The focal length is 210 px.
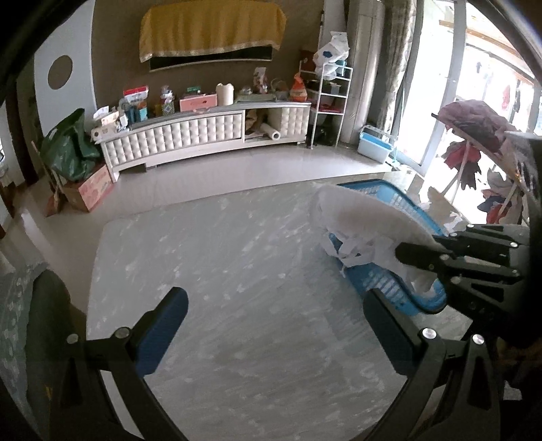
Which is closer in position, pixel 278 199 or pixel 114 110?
pixel 278 199

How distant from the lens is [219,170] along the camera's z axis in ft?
4.55

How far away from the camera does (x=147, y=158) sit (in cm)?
126.4

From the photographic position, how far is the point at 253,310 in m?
0.31

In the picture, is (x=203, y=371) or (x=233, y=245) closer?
(x=203, y=371)

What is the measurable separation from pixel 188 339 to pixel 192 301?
2.68 inches

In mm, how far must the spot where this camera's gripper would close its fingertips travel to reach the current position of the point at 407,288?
192

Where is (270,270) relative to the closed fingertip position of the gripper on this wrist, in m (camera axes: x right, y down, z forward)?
(-0.004, 0.044, 0.240)

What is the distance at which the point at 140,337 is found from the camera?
59mm

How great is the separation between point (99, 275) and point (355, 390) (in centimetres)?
51.4

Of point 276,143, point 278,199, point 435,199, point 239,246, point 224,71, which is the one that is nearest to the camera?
point 239,246

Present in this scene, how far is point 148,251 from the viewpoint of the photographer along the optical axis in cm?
37.3

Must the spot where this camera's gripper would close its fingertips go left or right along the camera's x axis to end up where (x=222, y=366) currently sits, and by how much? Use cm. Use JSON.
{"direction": "left", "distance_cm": 7.3}

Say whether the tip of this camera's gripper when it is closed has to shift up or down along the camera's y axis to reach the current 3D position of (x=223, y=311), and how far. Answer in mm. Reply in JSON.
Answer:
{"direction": "down", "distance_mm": 101}

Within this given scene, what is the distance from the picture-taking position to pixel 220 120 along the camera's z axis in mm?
1336

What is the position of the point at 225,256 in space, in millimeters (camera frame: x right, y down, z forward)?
(-91, 56, 385)

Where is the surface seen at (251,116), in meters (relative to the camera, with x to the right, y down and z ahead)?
(-0.181, -0.929, 1.588)

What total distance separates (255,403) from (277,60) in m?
2.02

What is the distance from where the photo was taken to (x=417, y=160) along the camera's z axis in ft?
5.45

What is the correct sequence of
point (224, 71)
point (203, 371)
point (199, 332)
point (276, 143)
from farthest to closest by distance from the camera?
1. point (276, 143)
2. point (224, 71)
3. point (199, 332)
4. point (203, 371)

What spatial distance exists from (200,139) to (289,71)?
1.00 m

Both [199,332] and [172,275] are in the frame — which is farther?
[172,275]

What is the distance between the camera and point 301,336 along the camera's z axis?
0.29 meters

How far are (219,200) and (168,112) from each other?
3.598 feet

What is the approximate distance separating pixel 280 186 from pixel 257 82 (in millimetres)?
1257

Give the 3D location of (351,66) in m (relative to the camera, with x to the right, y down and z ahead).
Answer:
(0.684, -1.396, 1.323)

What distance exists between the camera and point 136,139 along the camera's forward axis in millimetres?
1132
